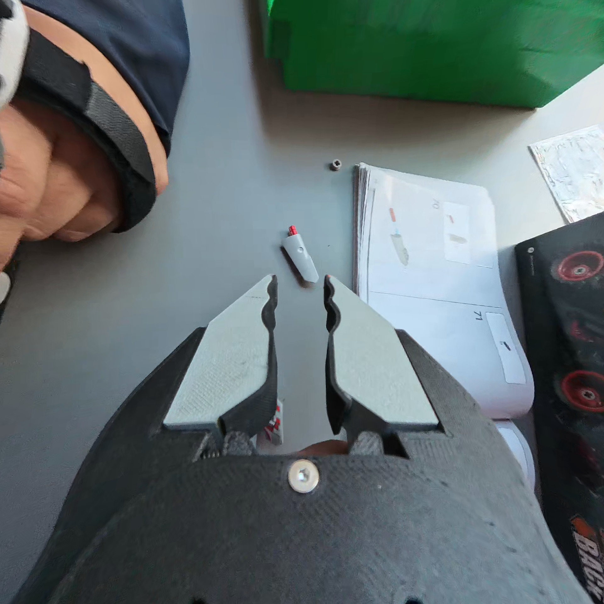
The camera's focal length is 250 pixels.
Prompt: Length of the straight line joining the surface at 190,61 and the surface at 293,350?
Response: around 236 millimetres

Prompt: distance from the surface at 236,305 to the surface at 467,416?
Response: around 86 millimetres

Prompt: How far from the camera would you say the surface at 236,305 is?
Response: around 107 millimetres

Prompt: Where along the depth axis is the surface at 190,61, counting from the camera?
Response: around 197 millimetres

Prompt: Find out if the surface at 467,416 is farther than 130 millimetres from the camera
Return a boolean.
Response: false

